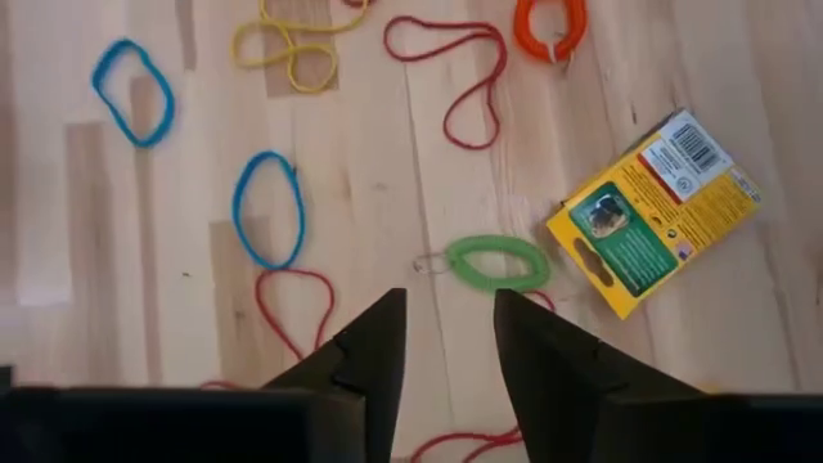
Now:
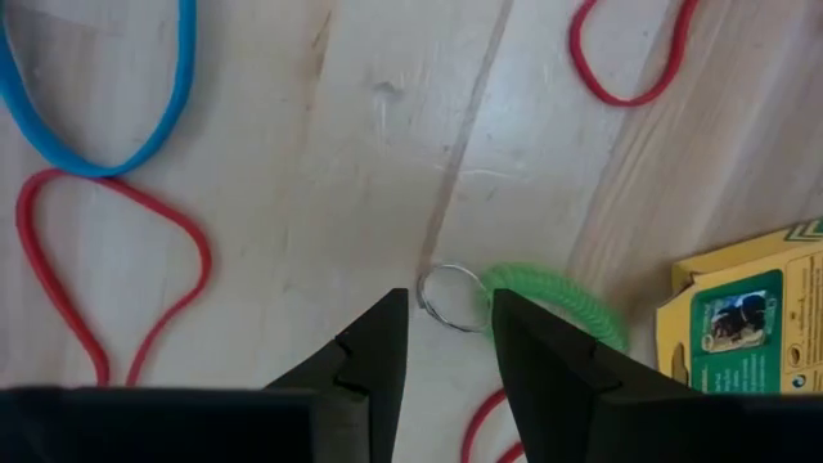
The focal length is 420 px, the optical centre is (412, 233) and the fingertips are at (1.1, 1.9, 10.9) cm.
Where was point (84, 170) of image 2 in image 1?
[273, 266]
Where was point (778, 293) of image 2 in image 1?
[618, 192]
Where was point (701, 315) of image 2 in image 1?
[581, 220]
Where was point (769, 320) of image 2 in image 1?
[624, 208]
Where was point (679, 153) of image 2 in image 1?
[526, 154]
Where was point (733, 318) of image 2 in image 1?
[601, 214]
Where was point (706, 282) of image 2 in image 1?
[571, 203]
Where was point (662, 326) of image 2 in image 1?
[556, 231]
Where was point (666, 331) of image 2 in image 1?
[561, 233]
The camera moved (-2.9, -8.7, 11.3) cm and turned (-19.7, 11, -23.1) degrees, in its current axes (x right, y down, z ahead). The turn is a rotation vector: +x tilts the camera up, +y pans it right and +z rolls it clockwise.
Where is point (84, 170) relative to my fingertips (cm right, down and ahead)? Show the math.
Same point in image 1: (273, 266)
Lens distortion: small
With the camera's turn undone = (273, 266) rotated by (19.7, -11, 23.1) degrees = (195, 33)
Disparity in y = 33 - 170 = -137 px
Pixels from centre = 33 - 233 = -200 px
Depth = (focal length * move down - pixels from centre * move ahead) / disparity = (420 * (-8.7) - (-200) * 11.3) / (-137) = (-3654 - (-2260)) / (-137) = -1394 / (-137) = 10.2 cm
Right of the camera = (x - centre x) * depth / focal length = (84 - 412) * 10.2 / 420 = -8.0 cm
Down from the camera = (y - centre y) * depth / focal length = (170 - 233) * 10.2 / 420 = -1.5 cm
Offset = (right, down, depth) - fingertips = (-8.0, -1.5, 10.2) - (1.1, 1.9, 10.9) = (-9.1, -3.4, -0.7) cm
Would the fingertips close on that exact spot? no
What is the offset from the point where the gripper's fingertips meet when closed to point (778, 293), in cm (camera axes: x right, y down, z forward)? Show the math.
Same point in image 1: (618, 192)
Lens distortion: small
With the camera's turn undone = (618, 192) rotated by (19.7, -11, 23.1) degrees = (564, 119)
Disparity in x = 564 - 778 = -214 px
Pixels from centre = 564 - 412 = 152 px
Depth = (focal length * move right - pixels from centre * move ahead) / disparity = (420 * (-2.9) - 152 * 11.3) / (-214) = (-1218 - 1717.6) / (-214) = -2935.6 / (-214) = 13.7 cm
Right of the camera: about 12.1 cm
Down from the camera: about 2.0 cm
Offset = (right, down, depth) - fingertips = (12.1, 2.0, 13.7) - (1.1, 1.9, 10.9) = (11.0, 0.1, 2.8) cm
Would the fingertips close on that exact spot? no
